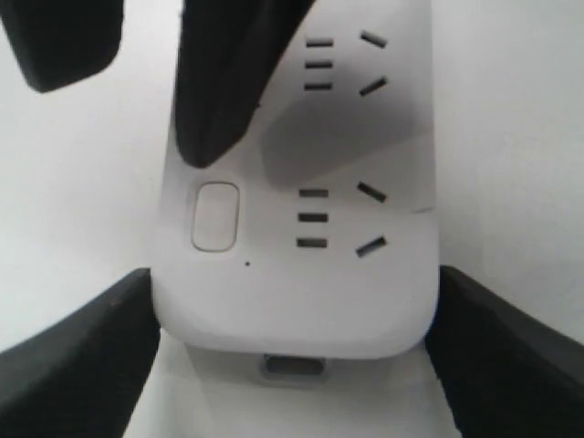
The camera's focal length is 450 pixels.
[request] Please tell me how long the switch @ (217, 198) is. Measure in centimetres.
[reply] 1.8cm
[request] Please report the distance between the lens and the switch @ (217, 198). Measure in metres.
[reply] 0.117m
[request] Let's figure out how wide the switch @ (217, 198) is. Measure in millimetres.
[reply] 11mm
